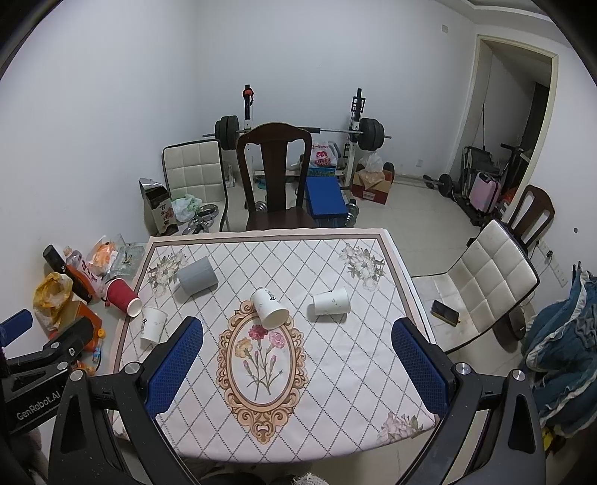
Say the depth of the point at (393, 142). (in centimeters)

Approximately 228.6cm.

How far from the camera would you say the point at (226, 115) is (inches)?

About 74.6in from the camera.

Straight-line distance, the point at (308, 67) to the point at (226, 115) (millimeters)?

About 922mm.

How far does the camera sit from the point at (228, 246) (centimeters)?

That's 75.7cm.

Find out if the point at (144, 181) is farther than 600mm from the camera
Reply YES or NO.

YES

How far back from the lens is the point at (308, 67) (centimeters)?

I'd say 163.2cm.

